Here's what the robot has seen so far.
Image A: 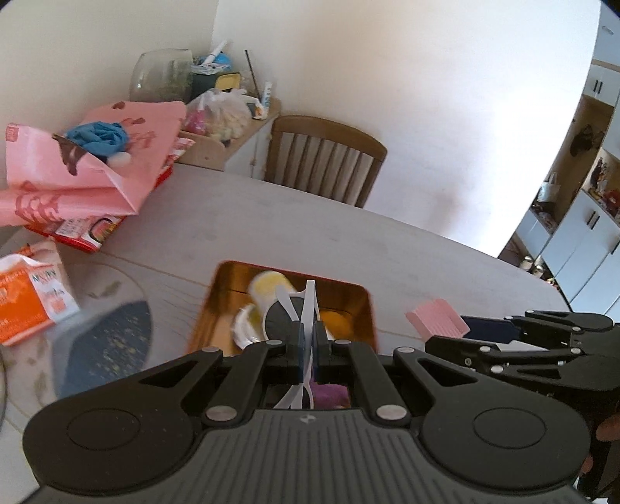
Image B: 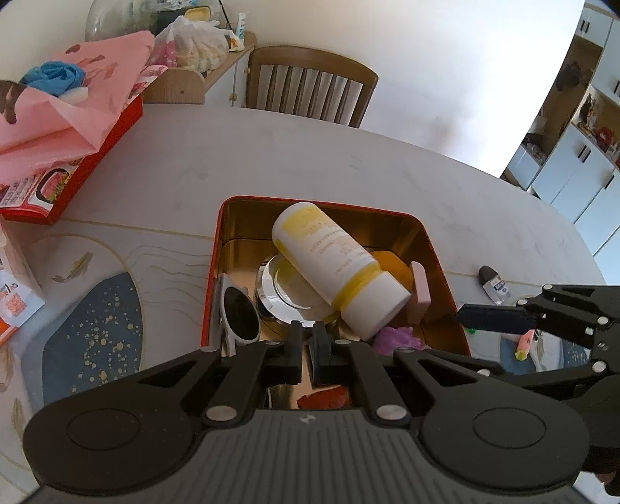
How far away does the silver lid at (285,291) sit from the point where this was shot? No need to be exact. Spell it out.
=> two hundred twenty millimetres
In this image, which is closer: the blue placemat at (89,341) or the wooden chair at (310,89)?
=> the blue placemat
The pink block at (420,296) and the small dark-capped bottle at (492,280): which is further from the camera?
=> the small dark-capped bottle
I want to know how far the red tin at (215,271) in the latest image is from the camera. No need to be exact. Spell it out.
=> one hundred ninety-four millimetres
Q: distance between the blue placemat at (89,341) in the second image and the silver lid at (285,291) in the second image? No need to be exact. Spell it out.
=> one hundred seventy-two millimetres
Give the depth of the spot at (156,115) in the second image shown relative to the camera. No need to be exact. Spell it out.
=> four hundred ten millimetres
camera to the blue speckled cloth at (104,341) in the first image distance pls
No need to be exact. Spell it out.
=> two hundred sixty-six millimetres
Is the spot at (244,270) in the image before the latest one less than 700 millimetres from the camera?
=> yep
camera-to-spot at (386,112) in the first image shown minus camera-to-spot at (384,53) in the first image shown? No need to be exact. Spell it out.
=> one hundred fifty-four millimetres
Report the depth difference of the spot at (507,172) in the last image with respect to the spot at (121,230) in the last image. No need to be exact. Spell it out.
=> two thousand one hundred fifteen millimetres
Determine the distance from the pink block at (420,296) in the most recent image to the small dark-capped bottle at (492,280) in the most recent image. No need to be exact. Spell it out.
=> one hundred fifty-eight millimetres
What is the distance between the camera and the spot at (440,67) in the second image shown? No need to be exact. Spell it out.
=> eight hundred sixty millimetres
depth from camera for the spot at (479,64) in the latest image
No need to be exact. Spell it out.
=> eight hundred sixteen millimetres
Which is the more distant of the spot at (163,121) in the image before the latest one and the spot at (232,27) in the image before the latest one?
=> the spot at (232,27) in the image before the latest one
